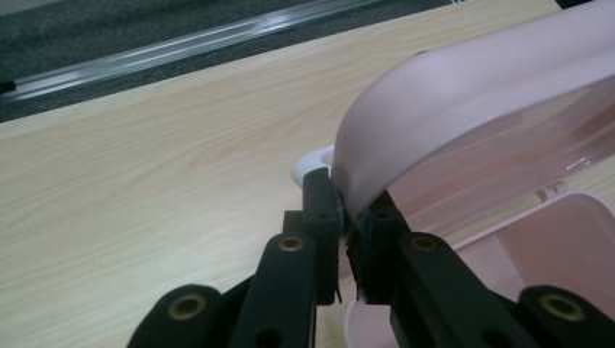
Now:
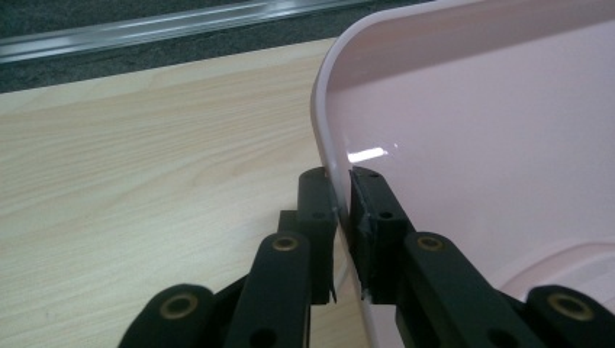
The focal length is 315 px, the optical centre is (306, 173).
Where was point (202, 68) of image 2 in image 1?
[193, 79]
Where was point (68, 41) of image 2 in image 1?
[79, 74]
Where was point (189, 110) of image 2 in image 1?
[185, 111]
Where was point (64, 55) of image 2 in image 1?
[78, 87]
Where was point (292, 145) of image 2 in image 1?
[267, 130]
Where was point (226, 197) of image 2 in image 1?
[218, 173]
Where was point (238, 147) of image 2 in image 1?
[225, 135]
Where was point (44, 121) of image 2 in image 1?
[78, 128]
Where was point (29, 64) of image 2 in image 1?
[49, 98]
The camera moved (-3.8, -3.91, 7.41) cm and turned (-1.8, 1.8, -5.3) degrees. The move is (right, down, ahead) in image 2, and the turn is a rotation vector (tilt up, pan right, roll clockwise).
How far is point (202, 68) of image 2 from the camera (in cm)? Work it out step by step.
Same point in image 1: (193, 79)
Lens distortion: small
With the camera's turn undone = (193, 79) rotated by (1.8, -1.8, 5.3) degrees = (190, 56)
Disparity in x = 190 - 202 = -12 px
Pixels from centre = 190 - 306 = -116 px
Depth = (focal length * move right - pixels from centre * move ahead) / disparity = (315 * (-3.8) - (-116) * 7.41) / (-12) = (-1197 - (-859.56)) / (-12) = -337.44 / (-12) = 28.1 cm
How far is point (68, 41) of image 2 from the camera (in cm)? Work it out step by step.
Same point in image 1: (79, 74)
Lens distortion: small
With the camera's turn undone = (79, 74) rotated by (1.8, -1.8, 5.3) degrees = (72, 39)
Disparity in x = 72 - 68 = 4 px, too small to triangulate
Estimated depth ~ 95.6 cm
